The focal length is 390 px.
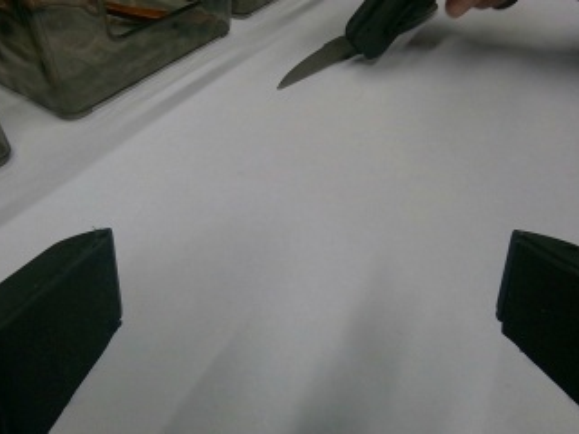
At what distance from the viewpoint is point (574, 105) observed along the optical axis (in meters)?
0.288

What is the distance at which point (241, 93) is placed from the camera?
0.242 metres

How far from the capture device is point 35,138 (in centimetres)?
19.1

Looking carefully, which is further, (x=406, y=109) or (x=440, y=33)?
(x=440, y=33)

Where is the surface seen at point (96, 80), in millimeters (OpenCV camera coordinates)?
(-102, -72, 202)

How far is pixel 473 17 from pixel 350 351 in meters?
0.365

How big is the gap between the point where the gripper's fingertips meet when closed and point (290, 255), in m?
0.055

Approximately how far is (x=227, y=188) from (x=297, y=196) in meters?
0.034

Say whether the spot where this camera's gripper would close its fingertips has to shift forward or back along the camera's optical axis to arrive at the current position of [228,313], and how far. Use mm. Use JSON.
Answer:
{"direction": "forward", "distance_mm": 32}

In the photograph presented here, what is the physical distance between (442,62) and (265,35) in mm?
138

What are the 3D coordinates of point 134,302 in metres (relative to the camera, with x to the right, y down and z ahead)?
(-0.057, 0.032, 0.143)

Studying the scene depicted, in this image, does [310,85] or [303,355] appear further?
[310,85]

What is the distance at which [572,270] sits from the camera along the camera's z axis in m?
0.069

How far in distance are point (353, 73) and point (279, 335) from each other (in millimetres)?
202

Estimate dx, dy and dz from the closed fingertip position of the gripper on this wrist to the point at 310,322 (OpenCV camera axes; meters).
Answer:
(0.003, 0.032, 0.035)

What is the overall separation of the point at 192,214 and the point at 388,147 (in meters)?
0.119

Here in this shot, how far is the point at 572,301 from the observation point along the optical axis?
6.9 centimetres

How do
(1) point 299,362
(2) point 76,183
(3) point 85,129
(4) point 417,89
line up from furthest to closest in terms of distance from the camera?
(4) point 417,89
(3) point 85,129
(2) point 76,183
(1) point 299,362

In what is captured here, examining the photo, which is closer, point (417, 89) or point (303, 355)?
point (303, 355)

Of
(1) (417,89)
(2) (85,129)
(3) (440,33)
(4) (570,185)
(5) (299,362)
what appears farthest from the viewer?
(3) (440,33)

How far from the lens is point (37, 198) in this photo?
0.167 m

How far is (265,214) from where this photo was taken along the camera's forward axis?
18.1 centimetres

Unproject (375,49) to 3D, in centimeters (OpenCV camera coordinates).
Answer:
(5.9, -11.5, 27.2)

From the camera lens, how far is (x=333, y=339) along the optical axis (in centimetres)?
14.6

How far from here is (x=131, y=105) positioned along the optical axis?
0.219 m

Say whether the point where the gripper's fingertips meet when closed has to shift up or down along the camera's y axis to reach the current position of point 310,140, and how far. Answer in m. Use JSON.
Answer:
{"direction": "up", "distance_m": 0.051}
